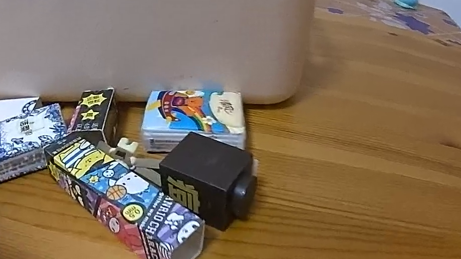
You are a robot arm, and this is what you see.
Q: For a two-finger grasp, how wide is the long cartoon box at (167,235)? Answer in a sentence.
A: My estimate is 1.3 inches.
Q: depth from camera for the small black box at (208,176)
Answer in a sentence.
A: Its depth is about 7.4 inches.
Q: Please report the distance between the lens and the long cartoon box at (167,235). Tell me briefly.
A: 6.8 inches or so.
